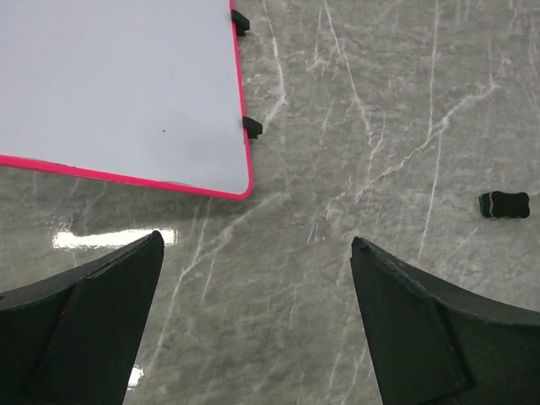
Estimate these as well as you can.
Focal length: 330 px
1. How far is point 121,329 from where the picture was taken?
It's about 10.6 cm away.
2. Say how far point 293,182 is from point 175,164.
Somewhere around 16.8 cm.
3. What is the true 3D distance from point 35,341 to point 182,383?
Estimated: 31.5 cm.
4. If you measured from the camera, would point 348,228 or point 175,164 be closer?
Should be point 175,164.
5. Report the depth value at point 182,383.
Approximately 33.8 cm.
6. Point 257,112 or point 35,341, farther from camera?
Point 257,112 lies farther out.
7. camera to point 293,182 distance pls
That's 41.8 cm.
